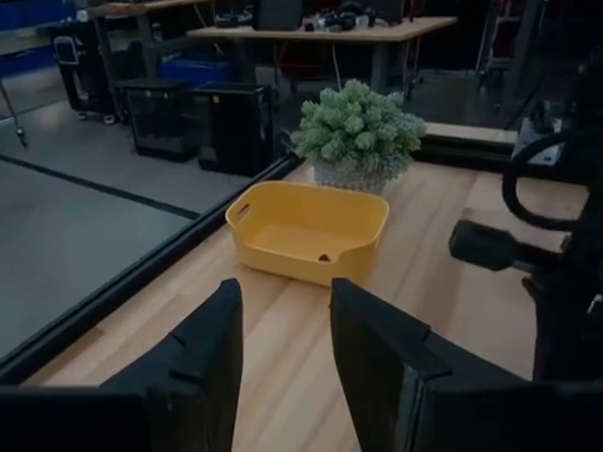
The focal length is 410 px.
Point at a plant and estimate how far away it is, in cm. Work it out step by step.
Position in the image: (358, 136)
Endpoints: (301, 112), (418, 146)
Size in the image = √((418 - 301)² + (146 - 112)²) = 122 px
Physical size ≈ 14.3 cm
Depth = focal length · physical size / size in the image = 410 · 14.3 / 122 = 48.1 cm
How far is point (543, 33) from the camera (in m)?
2.92
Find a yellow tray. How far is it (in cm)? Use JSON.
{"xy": [305, 226], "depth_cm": 47.8}
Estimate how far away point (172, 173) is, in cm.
278.0
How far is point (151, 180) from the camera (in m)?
2.71
